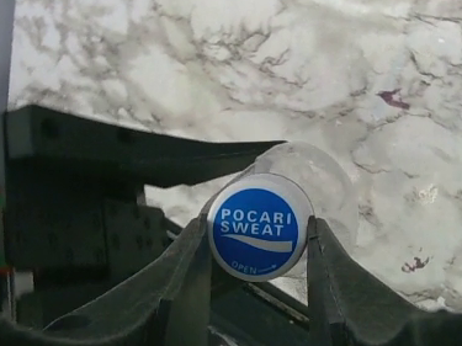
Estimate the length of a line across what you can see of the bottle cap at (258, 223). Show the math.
Actual size ≈ 2.9 cm
Endpoints: (247, 279), (268, 174)
Size in the image = √((268 - 247)² + (279 - 174)²) = 107 px
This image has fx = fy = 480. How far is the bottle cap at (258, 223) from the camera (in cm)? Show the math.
Distance from the camera = focal length × actual size / size in the image = 480 × 2.9 / 107 = 13.0 cm
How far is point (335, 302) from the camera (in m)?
0.083
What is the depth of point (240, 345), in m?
0.507
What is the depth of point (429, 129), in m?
0.367
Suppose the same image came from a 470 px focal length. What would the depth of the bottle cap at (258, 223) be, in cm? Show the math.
Distance from the camera = focal length × actual size / size in the image = 470 × 2.9 / 107 = 12.7 cm
